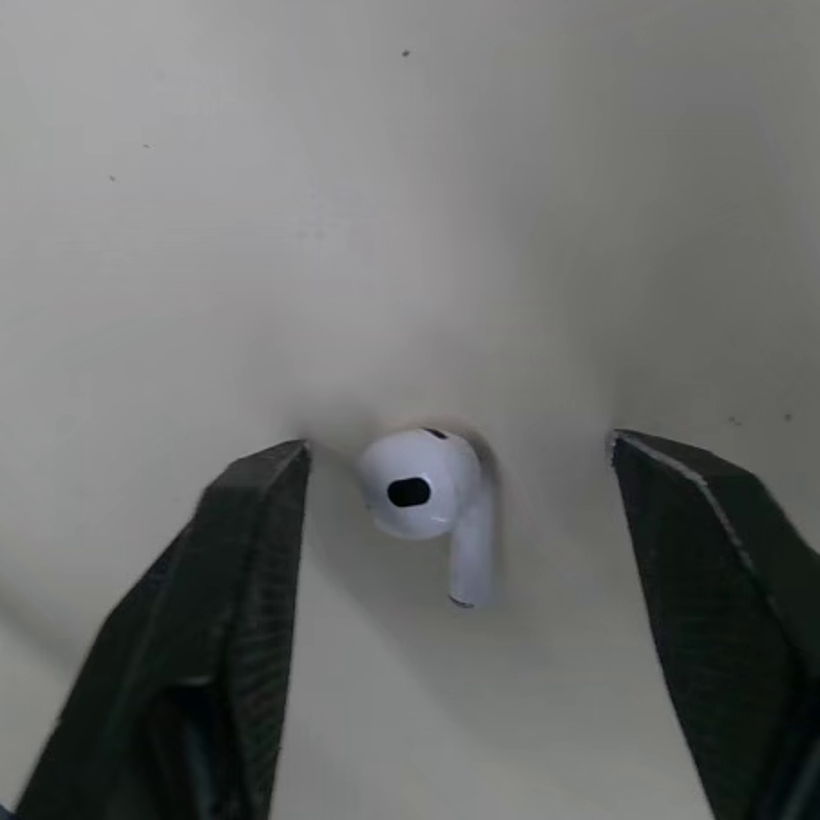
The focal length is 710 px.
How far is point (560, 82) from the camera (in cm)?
8.3
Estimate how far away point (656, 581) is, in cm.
8.5
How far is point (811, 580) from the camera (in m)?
0.065
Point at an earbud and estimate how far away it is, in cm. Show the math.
Location: (428, 486)
Edge pixels: (412, 539), (485, 468)
Apparent size = sqrt((485 - 412)^2 + (539 - 468)^2) = 102 px
True size ≈ 1.5 cm
Distance = focal length * true size / apparent size = 710 * 1.5 / 102 = 10.4 cm
